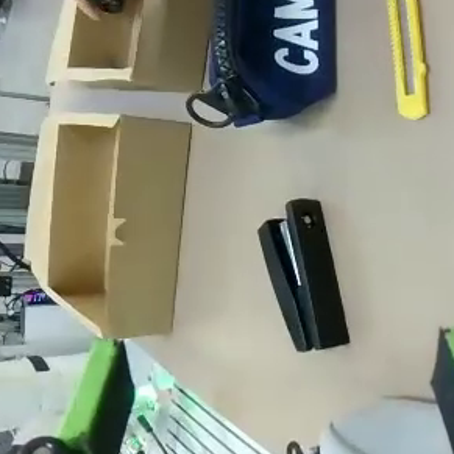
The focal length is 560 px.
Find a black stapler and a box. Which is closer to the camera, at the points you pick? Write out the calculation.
Black stapler: pixel (294, 242), depth ~ 43.9 cm
Box: pixel (148, 47), depth ~ 54.2 cm
Comparison: 43.9 < 54.2
Closer: black stapler
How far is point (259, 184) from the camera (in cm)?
51.4
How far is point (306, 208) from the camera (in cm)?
44.7
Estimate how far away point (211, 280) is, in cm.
56.5
